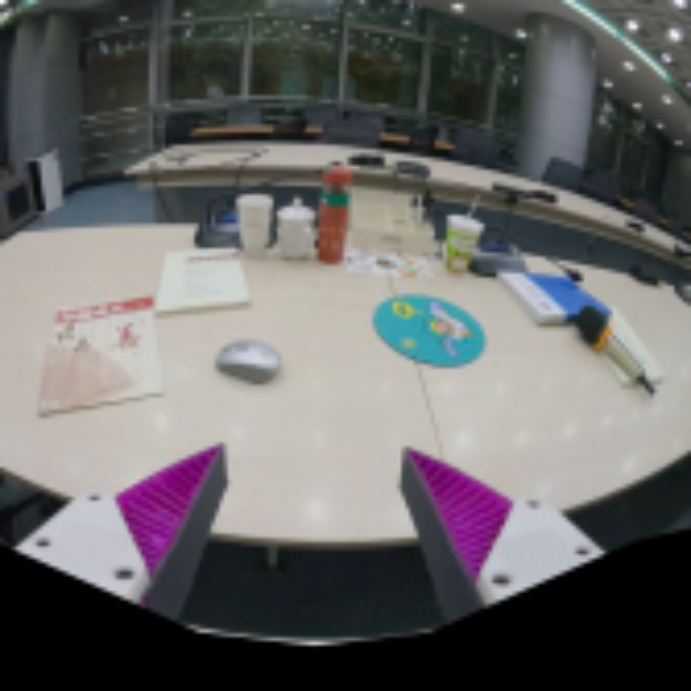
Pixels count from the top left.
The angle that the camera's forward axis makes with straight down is 52°.
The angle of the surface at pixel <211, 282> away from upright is 89°.
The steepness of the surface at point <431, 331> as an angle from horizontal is 1°.
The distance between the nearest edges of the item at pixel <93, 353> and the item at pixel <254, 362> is 0.090 meters.
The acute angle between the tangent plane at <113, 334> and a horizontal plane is 1°.
